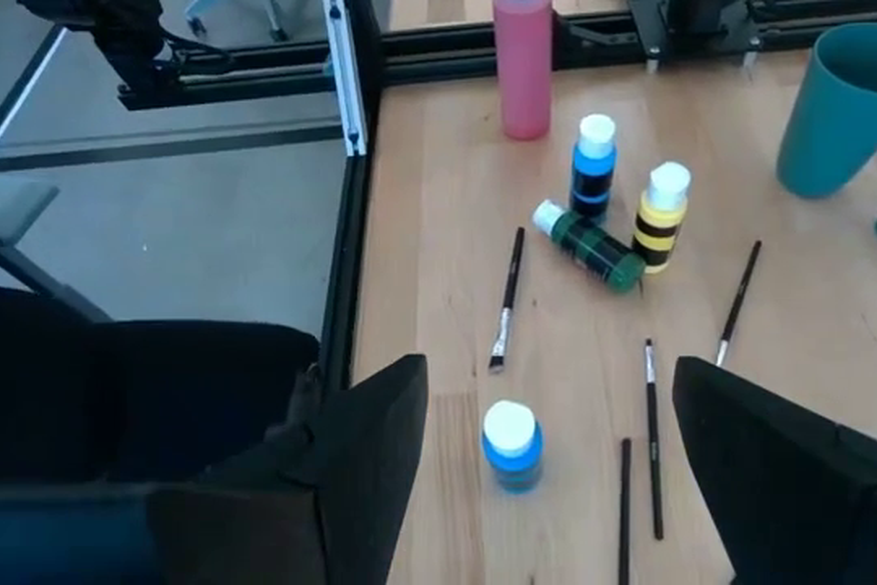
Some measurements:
If the green paint bottle near (x=583, y=241) were pushed toward the left edge of the photo, would it get horizontally farther from the cup?
A: no B: yes
B: yes
If the green paint bottle near (x=583, y=241) and the cup got mixed up and traded places, where would the cup sit relative to the green paint bottle near (x=583, y=241) afterward, right or left?
A: right B: left
B: left
Scrolling through this picture from its upper end, which of the yellow white-capped bottle near (x=663, y=200) or the cup do you come across first?
A: the yellow white-capped bottle B: the cup
B: the cup
